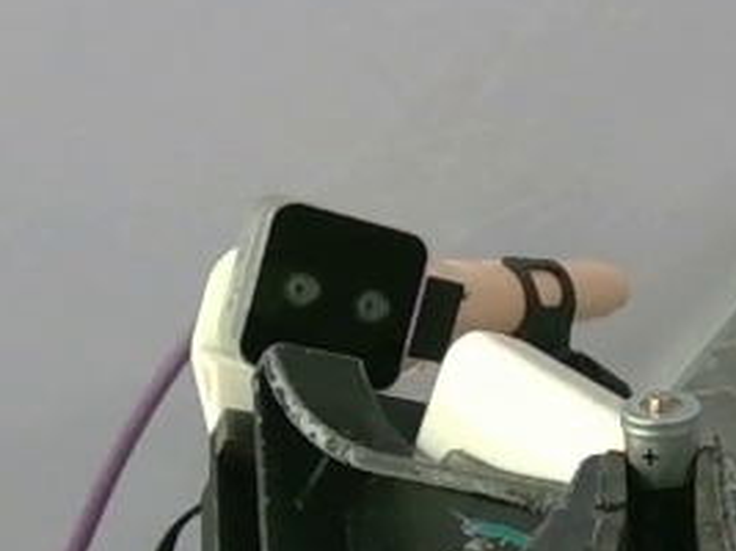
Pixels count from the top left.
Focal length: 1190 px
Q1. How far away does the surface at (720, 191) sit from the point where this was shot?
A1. Estimated at 79.3 cm.

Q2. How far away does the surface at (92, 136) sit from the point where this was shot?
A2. Estimated at 65.4 cm.

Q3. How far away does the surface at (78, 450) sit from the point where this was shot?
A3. Estimated at 70.3 cm.

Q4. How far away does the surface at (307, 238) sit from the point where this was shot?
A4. Estimated at 29.8 cm.

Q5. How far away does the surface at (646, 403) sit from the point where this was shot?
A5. Estimated at 13.8 cm.

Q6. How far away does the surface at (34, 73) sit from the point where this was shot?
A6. Estimated at 63.6 cm.

